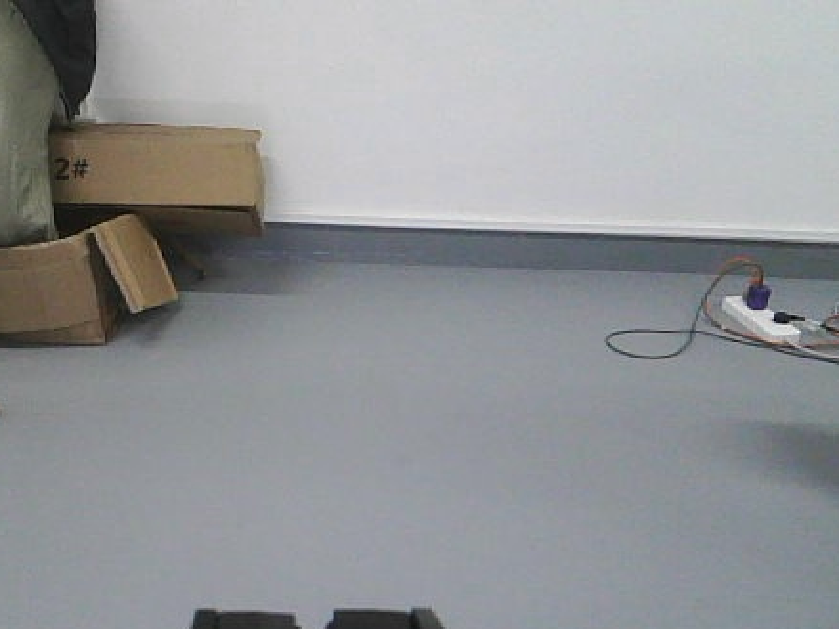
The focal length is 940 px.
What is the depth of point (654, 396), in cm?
201.1
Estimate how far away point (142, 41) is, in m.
2.358
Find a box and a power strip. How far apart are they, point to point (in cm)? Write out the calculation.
Box: at (192, 180), depth ≈ 222.6 cm
Power strip: at (748, 320), depth ≈ 228.7 cm
Offset across the image ≈ 136.8 cm
Depth offset = 228.7 − 222.6 = 6.1 cm
Total distance = √(offset across the image² + depth offset²) = √(136.8² + 6.1²) = 136.9 cm
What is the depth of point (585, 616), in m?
1.432
